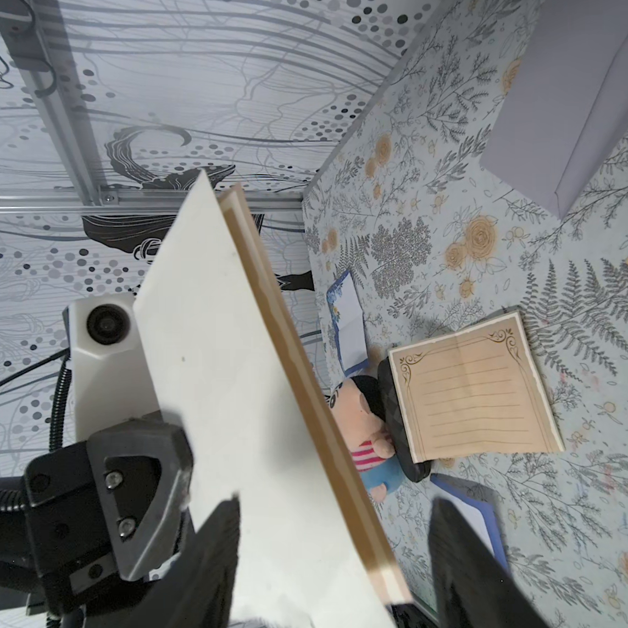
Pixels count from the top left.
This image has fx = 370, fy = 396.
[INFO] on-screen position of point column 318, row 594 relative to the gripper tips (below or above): Below.
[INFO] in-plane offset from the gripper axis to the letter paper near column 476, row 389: Right: 163 millimetres, down: 183 millimetres.
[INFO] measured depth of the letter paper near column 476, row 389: 432 millimetres.
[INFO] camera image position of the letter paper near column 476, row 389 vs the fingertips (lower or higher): Higher.
